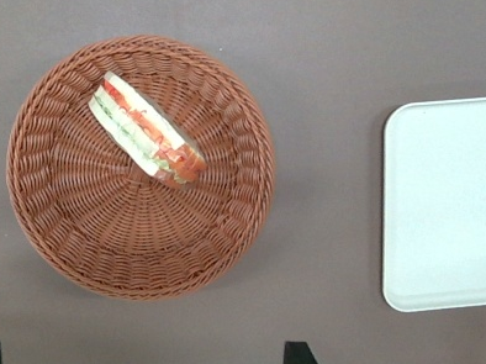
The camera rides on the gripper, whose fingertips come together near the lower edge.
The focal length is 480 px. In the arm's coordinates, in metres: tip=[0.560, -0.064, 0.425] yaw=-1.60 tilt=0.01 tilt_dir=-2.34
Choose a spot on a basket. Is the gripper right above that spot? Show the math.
Basket: pixel (94, 226)
Where the gripper would land: (166, 179)
Error right in the picture ≈ -0.088 m
Error up in the picture ≈ -0.057 m
Picture right, in the arm's axes = (cos(yaw), sin(yaw)) = (cos(-1.60), sin(-1.60)) = (-0.029, -1.000)
Picture up, in the arm's axes = (-sin(yaw), cos(yaw)) = (1.000, -0.029)
Move = error right · picture right + error up · picture up = -0.088 · (-0.029, -1.000) + (-0.057) · (1.000, -0.029) = (-0.054, 0.090) m
Goal = tip + move = (0.560, -0.064) + (-0.054, 0.090) = (0.506, 0.026) m
Length of the move = √((-0.054)² + 0.090²) = 0.105 m
Lined up (within 0.02 m)? 0.105 ≥ 0.02, so no
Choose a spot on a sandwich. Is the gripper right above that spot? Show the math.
Sandwich: pixel (146, 128)
Where the gripper would land: (166, 179)
Error right in the picture ≈ -0.018 m
Error up in the picture ≈ 0.063 m
Picture right, in the arm's axes = (cos(yaw), sin(yaw)) = (cos(-1.60), sin(-1.60)) = (-0.029, -1.000)
Picture up, in the arm's axes = (-sin(yaw), cos(yaw)) = (1.000, -0.029)
Move = error right · picture right + error up · picture up = -0.018 · (-0.029, -1.000) + 0.063 · (1.000, -0.029) = (0.064, 0.016) m
Goal = tip + move = (0.560, -0.064) + (0.064, 0.016) = (0.624, -0.048) m
Length of the move = √(0.064² + 0.016²) = 0.066 m
Lined up (within 0.02 m)? 0.066 ≥ 0.02, so no
